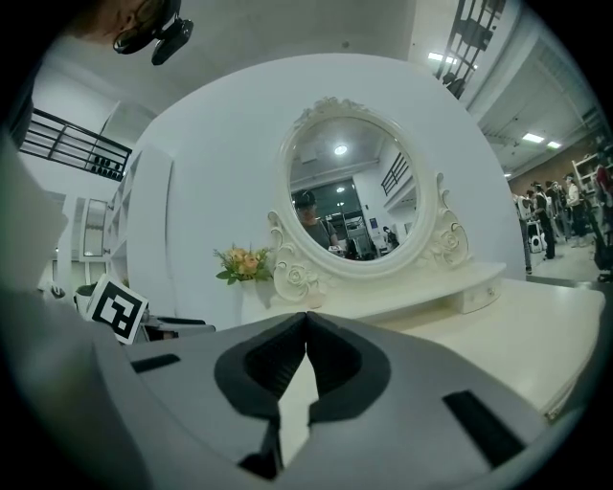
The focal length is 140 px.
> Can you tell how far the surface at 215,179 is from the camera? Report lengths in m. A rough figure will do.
~0.59 metres
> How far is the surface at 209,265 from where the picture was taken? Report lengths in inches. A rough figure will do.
~22 inches
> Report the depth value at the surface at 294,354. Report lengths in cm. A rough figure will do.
~8 centimetres
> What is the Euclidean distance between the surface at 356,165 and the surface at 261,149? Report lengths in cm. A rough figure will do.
~40 centimetres
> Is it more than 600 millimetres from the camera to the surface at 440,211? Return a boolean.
False
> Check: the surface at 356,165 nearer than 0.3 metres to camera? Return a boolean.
False
